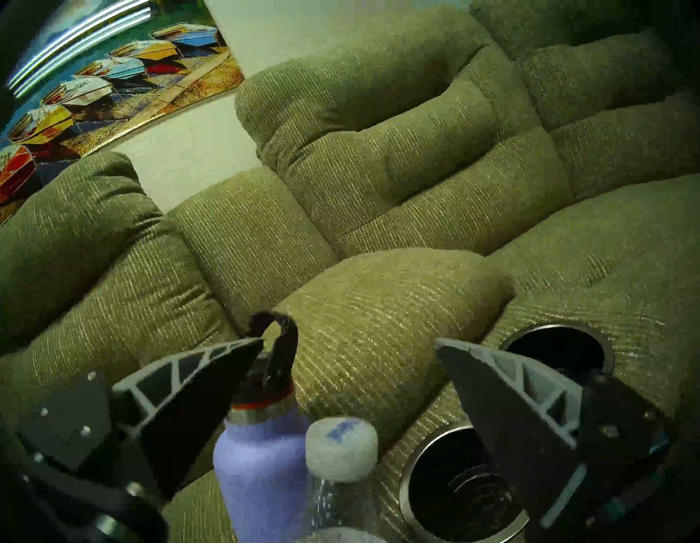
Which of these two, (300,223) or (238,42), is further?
(238,42)

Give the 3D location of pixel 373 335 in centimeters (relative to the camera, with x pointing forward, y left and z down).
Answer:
(26.2, -2.5, 6.2)

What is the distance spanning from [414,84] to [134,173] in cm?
70.9

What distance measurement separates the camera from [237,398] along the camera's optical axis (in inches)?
5.87

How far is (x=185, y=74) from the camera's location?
0.773 metres

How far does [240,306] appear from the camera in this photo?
22.56 inches

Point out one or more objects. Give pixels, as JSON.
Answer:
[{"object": "clear bottle", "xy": [334, 503]}]

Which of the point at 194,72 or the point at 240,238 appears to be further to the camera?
the point at 194,72

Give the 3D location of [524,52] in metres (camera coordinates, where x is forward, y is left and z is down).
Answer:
(0.569, -0.474, -0.594)

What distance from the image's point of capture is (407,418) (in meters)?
0.235

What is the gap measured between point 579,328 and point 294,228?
0.580m

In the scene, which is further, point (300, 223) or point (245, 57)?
point (245, 57)

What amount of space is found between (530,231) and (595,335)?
17.14 inches

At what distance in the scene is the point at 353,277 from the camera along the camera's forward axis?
0.408 metres

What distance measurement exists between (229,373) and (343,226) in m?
0.549

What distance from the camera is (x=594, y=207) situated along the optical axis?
0.498 meters

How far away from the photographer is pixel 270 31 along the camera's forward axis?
2.928ft

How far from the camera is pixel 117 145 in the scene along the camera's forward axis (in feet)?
2.301
